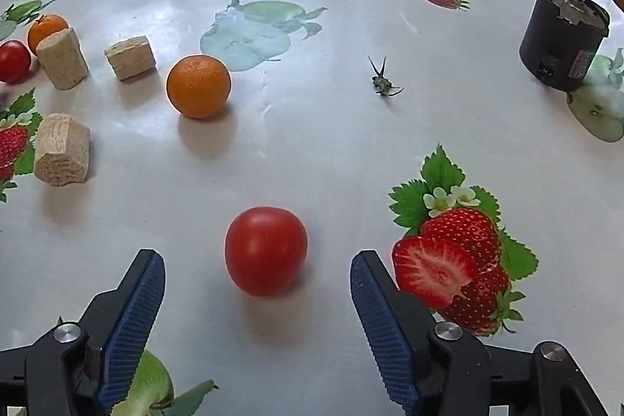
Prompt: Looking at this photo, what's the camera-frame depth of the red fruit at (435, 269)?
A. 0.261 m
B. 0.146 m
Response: B. 0.146 m

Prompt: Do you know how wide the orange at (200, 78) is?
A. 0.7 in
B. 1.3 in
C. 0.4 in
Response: B. 1.3 in

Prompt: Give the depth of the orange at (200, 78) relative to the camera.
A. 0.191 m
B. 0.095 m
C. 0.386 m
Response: A. 0.191 m

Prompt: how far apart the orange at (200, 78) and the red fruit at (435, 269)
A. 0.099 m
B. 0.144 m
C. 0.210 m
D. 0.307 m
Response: B. 0.144 m

